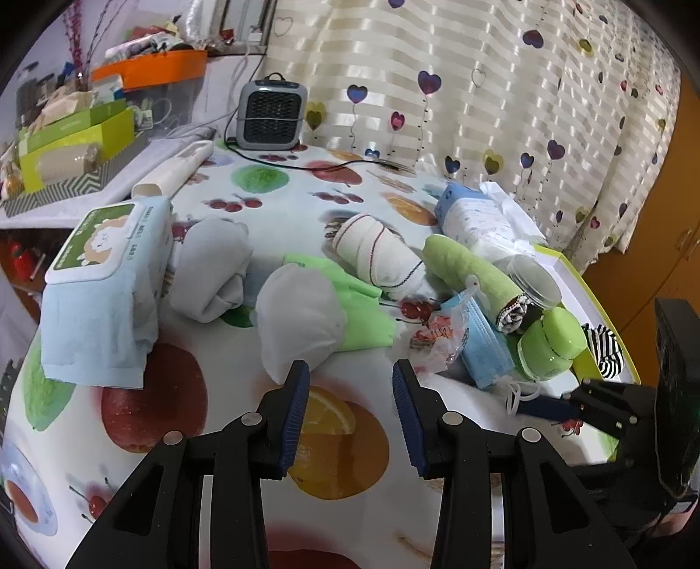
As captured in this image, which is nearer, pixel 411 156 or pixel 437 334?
pixel 437 334

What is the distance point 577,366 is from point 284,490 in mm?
328

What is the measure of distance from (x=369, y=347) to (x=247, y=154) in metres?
0.399

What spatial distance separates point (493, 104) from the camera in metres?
0.489

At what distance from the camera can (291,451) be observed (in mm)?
75

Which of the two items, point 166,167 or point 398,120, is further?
point 398,120

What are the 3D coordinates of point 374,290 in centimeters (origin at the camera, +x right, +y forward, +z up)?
(2.0, 21.8, 0.6)

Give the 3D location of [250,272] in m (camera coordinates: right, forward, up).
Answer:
(-0.084, 0.219, 0.021)

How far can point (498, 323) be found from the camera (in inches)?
7.40

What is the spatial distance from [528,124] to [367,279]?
70.7 cm

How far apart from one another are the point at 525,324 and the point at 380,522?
0.724 feet

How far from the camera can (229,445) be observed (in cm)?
6.4

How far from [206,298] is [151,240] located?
60 millimetres

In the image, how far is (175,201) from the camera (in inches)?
10.38

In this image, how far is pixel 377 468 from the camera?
13.8 cm

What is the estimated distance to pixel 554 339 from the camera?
0.182 m

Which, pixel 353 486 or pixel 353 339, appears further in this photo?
pixel 353 339

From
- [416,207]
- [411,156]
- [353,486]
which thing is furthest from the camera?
[411,156]

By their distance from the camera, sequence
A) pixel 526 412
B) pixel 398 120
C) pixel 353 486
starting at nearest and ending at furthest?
1. pixel 353 486
2. pixel 526 412
3. pixel 398 120

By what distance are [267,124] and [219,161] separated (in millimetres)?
106

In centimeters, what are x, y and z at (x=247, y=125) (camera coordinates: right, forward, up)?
(-17.5, 37.0, 29.5)

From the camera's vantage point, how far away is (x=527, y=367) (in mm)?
208

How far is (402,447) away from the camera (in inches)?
5.94
